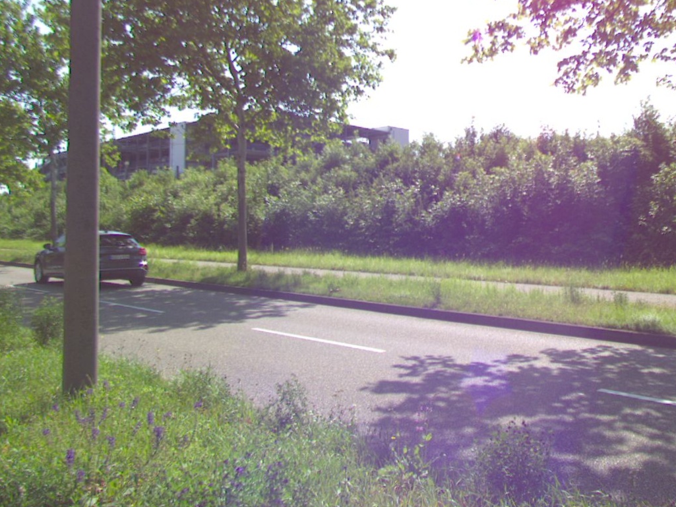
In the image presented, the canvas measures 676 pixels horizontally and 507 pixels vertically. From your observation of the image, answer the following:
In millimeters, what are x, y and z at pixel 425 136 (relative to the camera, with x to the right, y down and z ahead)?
(5168, -6716, 38195)

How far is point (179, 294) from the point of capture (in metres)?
17.4

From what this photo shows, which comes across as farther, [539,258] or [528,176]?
[528,176]

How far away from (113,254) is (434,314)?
9011 millimetres

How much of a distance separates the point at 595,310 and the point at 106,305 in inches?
397

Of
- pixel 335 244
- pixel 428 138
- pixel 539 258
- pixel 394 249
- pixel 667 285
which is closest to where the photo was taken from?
pixel 667 285

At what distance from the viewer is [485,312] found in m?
11.2

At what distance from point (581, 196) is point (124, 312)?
1657 centimetres

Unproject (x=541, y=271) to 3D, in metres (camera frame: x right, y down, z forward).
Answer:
(6.39, 0.57, 20.13)

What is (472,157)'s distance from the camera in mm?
34068

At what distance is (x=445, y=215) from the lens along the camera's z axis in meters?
28.1

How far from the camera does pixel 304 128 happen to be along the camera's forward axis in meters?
18.6

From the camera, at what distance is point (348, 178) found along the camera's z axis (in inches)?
1493

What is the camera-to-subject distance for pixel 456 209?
27230 mm

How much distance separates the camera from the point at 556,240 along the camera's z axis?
2431 cm

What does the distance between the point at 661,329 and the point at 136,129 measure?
18.2m

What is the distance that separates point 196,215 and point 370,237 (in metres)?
17.1

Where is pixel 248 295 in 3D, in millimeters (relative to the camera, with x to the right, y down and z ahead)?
(-2089, 948, 16382)

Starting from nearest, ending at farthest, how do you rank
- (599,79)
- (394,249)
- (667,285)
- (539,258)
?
(599,79), (667,285), (539,258), (394,249)

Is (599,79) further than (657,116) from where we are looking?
No

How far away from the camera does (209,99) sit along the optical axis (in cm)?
2129

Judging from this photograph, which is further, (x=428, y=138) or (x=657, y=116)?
(x=428, y=138)

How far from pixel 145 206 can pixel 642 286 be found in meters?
42.1
